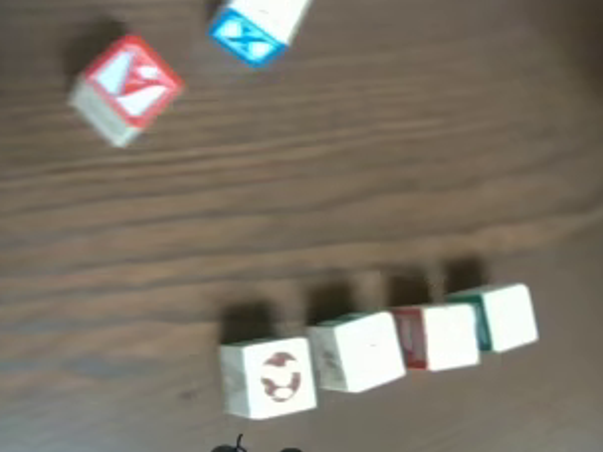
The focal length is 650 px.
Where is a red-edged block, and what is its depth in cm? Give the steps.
Location: (130, 84)
Opposite edges: (91, 123), (159, 55)
Span in the image = √((159 − 91)² + (123 − 55)²) = 96 px
Actual span ≈ 4.0 cm
Distance = focal length × actual span ÷ span in the image = 650 × 4.0 ÷ 96 = 27.1 cm
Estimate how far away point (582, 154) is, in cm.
41.1
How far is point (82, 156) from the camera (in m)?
0.277
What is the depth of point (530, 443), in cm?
36.5
